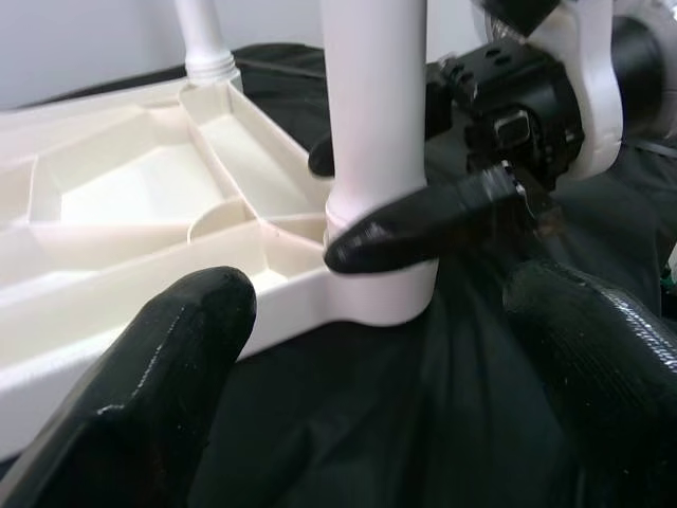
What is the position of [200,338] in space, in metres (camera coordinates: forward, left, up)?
(0.071, 0.023, -0.014)

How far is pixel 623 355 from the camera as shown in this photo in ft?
0.21

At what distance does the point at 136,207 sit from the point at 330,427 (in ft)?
0.58

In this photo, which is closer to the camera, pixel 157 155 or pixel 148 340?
pixel 148 340

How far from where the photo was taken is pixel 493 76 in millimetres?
139

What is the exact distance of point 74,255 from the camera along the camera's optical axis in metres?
0.20

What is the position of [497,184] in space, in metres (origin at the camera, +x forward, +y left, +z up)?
(0.129, -0.047, 0.020)

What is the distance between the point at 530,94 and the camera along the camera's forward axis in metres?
0.14

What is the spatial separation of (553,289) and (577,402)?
2.0 cm

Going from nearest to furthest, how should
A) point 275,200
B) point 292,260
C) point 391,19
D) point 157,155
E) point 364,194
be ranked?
point 391,19 < point 364,194 < point 292,260 < point 275,200 < point 157,155

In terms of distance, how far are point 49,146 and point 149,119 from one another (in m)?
0.07

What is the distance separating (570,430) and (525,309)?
0.077ft

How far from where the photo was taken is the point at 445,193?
131 mm

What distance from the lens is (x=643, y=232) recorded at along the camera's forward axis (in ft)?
0.70

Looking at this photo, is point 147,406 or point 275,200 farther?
point 275,200

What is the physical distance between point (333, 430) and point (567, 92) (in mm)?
133

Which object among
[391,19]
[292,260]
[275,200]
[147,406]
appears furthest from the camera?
[275,200]

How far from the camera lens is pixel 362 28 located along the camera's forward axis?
0.401 ft

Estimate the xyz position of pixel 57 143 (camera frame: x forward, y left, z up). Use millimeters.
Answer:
(298, 197, 75)

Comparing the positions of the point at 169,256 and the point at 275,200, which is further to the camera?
the point at 275,200

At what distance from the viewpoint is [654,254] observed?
202 millimetres

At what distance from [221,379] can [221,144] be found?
0.884ft

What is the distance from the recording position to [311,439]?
144mm
